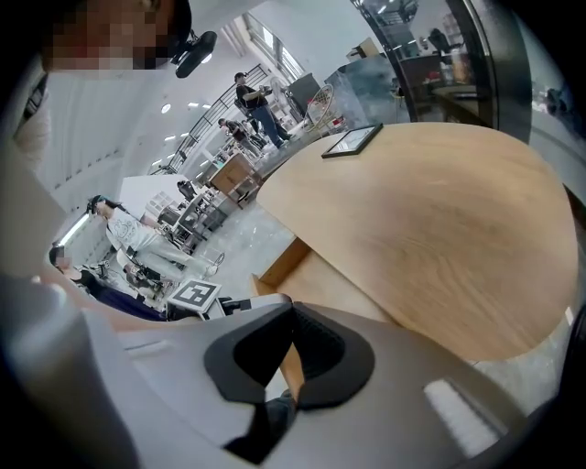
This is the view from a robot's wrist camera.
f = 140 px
Q: i need the depth for the spot at (390, 192)
A) 5 cm B) 10 cm C) 41 cm D) 21 cm
A: D
Q: The spot at (227, 270) and the spot at (335, 242): which is further from the camera?
A) the spot at (335, 242) B) the spot at (227, 270)
A: B
Q: What is the Euclidean distance between the spot at (178, 295) and the spot at (335, 242)?
A) 6 cm B) 26 cm C) 12 cm
A: B
Q: From where the camera stands, is the spot at (178, 295) or the spot at (273, 236) closer?
A) the spot at (273, 236) B) the spot at (178, 295)
A: B
Q: Determine whether the spot at (273, 157) is located at a distance greater than 350 cm from the camera.
A) No B) Yes
A: A
Q: Distance, the spot at (350, 296) to the spot at (390, 192)?
A) 21 cm B) 13 cm C) 7 cm
A: A
Q: In three-dimensional space, how far apart are the spot at (273, 157) and the spot at (273, 236)?
A) 343 cm B) 97 cm C) 52 cm D) 183 cm
A: D
Q: From the camera, how far is the spot at (350, 296)?
A) 16 cm B) 65 cm C) 41 cm D) 26 cm
A: D
